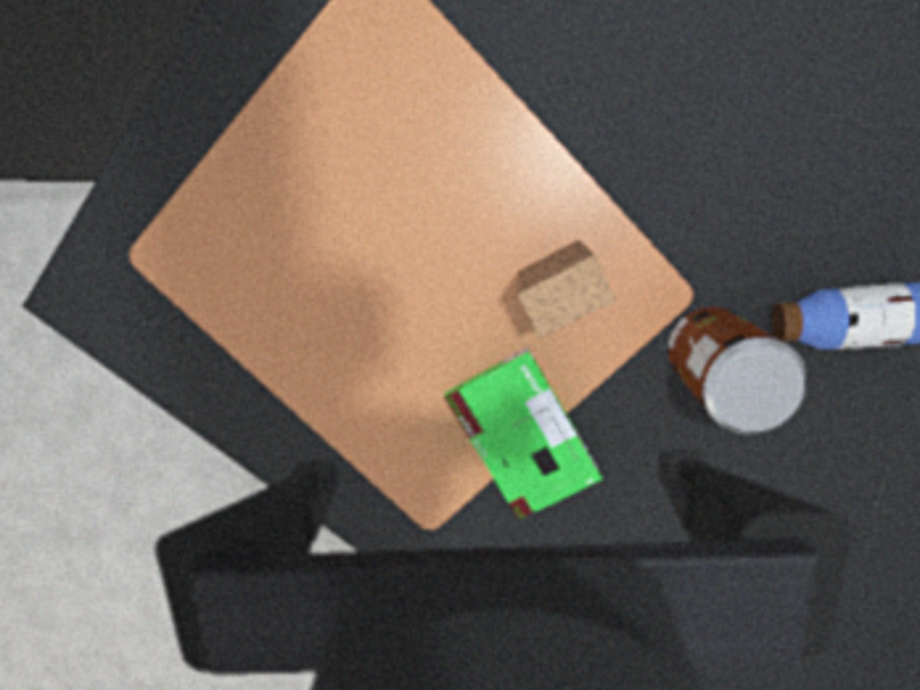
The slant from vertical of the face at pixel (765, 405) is 90 deg.
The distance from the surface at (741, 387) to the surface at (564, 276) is 136 mm.
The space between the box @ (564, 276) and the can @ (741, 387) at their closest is 77 mm.
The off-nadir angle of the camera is 14 deg.
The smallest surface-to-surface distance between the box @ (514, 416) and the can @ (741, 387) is 95 mm.
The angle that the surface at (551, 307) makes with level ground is 0 deg.
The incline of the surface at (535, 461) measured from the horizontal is 0 deg.
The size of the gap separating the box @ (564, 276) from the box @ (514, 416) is 34 mm.
